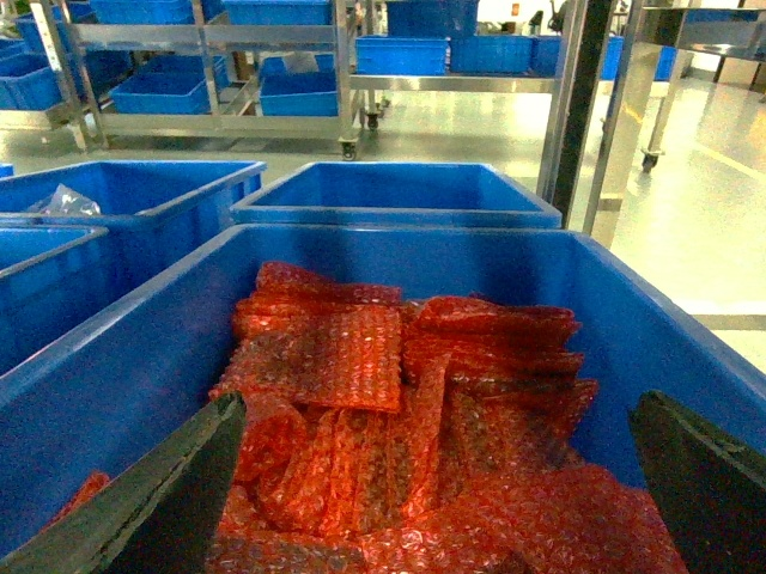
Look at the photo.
Please give the horizontal and the vertical move that line up the jaws with the large blue bin located at (80, 405). Give it in mm. Roughly is fine. Just the number. Use signs: + is right and up.
[-168, -99]
Would the hand remain short of the large blue bin located at (80, 405) following a 200 mm forward move along its axis?
No
